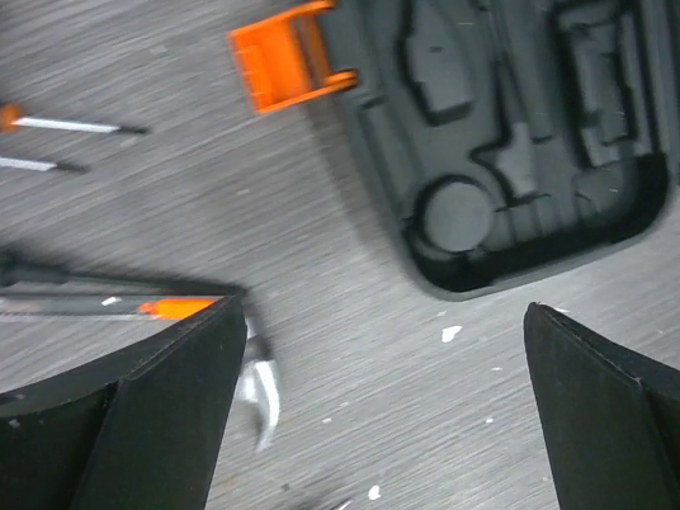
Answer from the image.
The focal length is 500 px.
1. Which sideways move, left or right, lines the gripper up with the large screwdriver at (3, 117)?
Left
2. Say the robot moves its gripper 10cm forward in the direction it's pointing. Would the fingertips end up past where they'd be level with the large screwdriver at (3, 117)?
Yes
